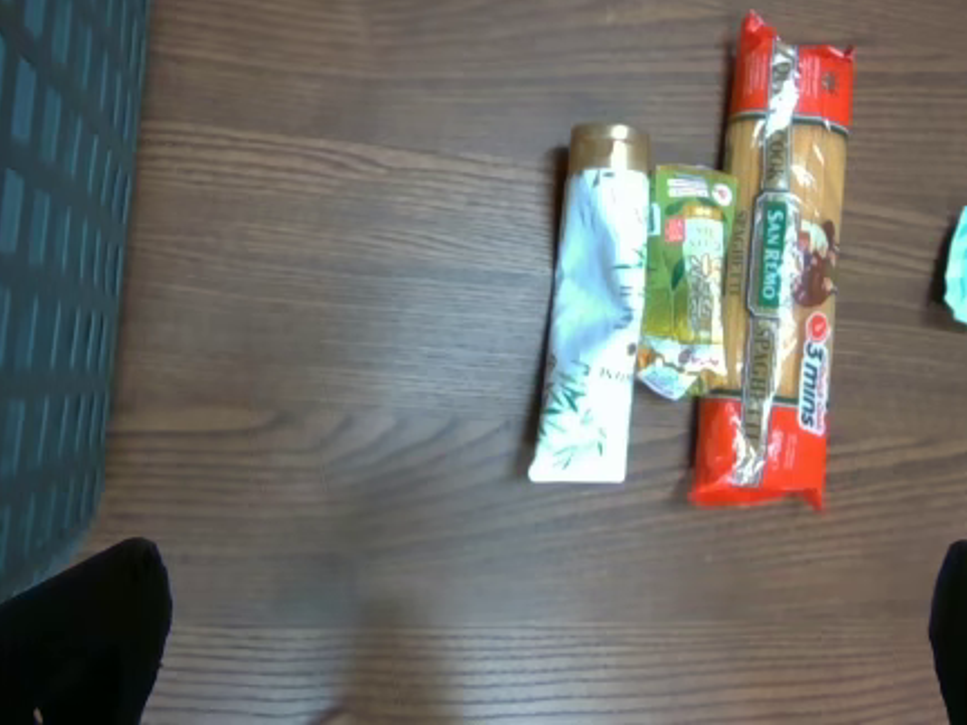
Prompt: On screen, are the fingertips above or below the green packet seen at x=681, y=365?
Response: below

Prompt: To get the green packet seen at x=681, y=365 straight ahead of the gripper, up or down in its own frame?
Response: down

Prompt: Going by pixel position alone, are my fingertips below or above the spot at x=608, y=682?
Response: above

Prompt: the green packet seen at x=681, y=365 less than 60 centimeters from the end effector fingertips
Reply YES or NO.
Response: YES

